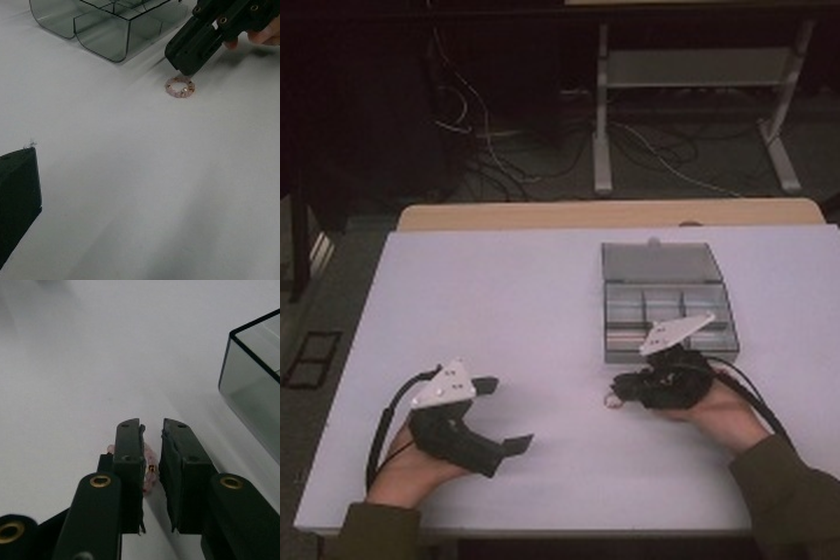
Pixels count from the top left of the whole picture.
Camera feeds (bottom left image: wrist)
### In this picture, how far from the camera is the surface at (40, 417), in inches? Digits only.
5.7

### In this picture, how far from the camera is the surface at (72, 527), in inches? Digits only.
2.1

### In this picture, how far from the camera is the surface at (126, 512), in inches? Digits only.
2.9

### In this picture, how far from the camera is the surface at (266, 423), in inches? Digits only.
4.3

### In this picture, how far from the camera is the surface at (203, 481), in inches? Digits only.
2.9

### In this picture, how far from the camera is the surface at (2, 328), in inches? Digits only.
7.4

